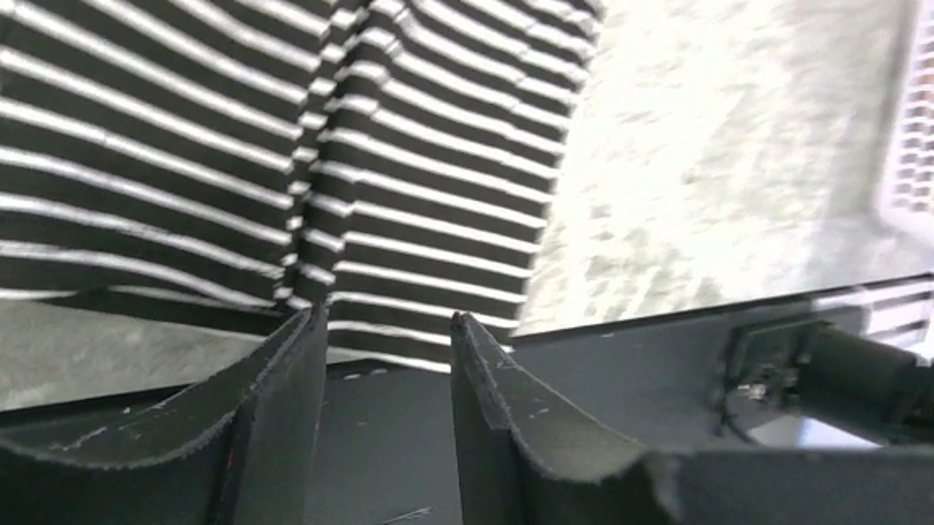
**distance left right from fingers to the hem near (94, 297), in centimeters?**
left by 7.8

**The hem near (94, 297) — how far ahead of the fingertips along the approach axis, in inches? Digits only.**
0.5

